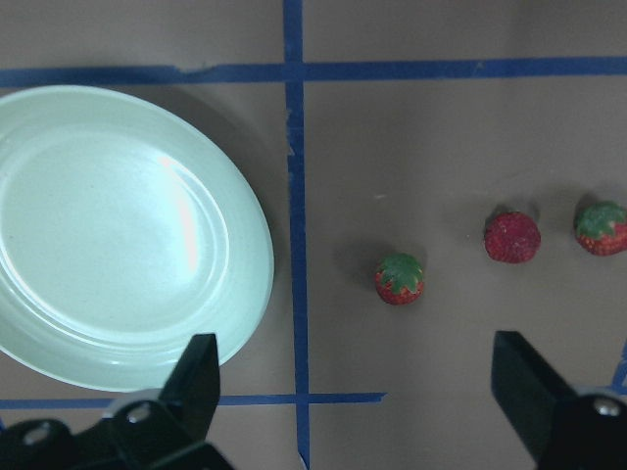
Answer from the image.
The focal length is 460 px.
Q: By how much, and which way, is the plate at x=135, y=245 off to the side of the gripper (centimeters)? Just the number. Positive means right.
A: -12.8
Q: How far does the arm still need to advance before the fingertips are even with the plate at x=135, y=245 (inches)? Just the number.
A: 4.8
